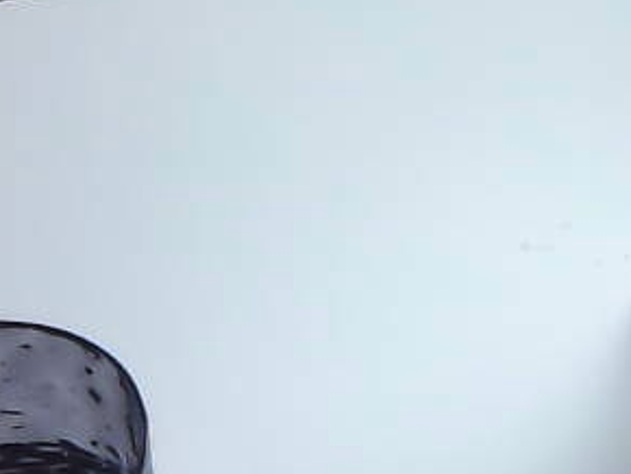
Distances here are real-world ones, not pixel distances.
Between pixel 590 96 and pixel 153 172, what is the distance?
0.23 metres

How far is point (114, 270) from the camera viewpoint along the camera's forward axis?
40.4cm

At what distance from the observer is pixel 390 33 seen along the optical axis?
0.54 metres

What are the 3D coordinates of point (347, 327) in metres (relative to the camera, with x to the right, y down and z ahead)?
(0.012, 0.035, 0.385)

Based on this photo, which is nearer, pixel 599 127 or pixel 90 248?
pixel 90 248

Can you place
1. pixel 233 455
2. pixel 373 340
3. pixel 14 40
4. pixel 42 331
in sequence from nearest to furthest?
1. pixel 42 331
2. pixel 233 455
3. pixel 373 340
4. pixel 14 40

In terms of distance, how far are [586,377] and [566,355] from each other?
12mm

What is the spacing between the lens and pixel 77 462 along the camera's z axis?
28.4 cm

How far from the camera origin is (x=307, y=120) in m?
0.48

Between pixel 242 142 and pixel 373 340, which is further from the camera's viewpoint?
pixel 242 142

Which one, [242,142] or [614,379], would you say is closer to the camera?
[614,379]

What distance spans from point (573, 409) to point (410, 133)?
0.17 meters

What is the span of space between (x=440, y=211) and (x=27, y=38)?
0.23m

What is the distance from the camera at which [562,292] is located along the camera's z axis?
1.316 ft

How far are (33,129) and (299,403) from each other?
0.19 metres

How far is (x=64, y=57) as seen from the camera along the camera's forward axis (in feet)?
1.66

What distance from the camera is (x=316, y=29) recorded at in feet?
1.77

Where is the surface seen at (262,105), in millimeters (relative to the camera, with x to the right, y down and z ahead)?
(-25, -64, 486)

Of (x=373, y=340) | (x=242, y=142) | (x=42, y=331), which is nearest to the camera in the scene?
(x=42, y=331)

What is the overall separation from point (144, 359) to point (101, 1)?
249 mm

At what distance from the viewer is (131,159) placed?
1.483 feet

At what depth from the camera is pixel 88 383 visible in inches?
10.24

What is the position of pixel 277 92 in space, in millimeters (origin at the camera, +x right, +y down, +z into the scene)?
(-19, -71, 494)
